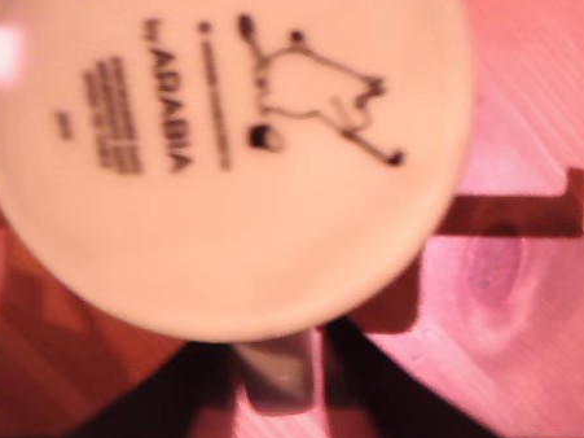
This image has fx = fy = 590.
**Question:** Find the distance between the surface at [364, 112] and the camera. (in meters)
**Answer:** Approx. 0.080 m

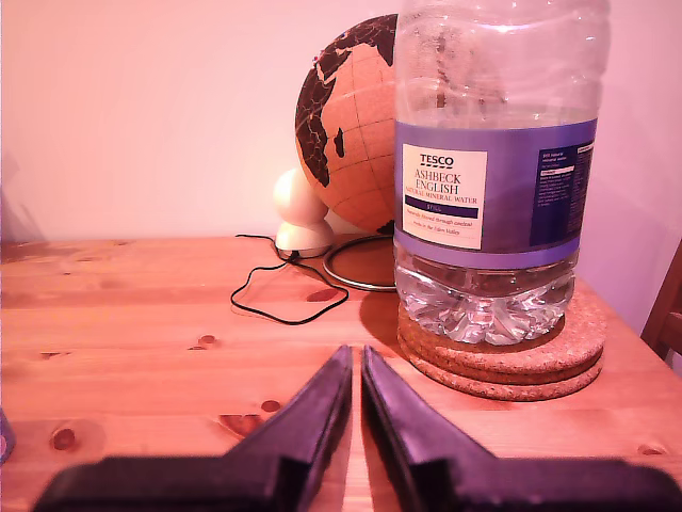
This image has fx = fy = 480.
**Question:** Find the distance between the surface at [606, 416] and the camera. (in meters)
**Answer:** Approx. 0.360 m

